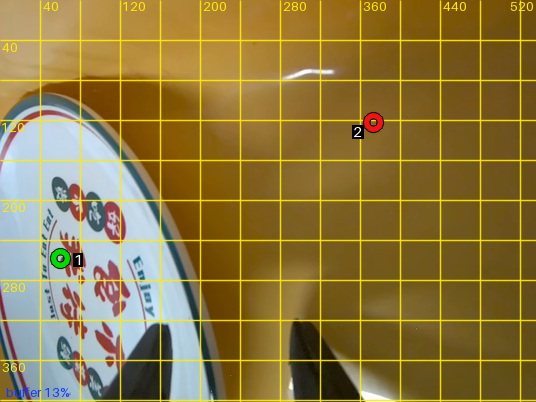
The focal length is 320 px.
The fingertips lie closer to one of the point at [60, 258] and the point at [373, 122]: the point at [373, 122].
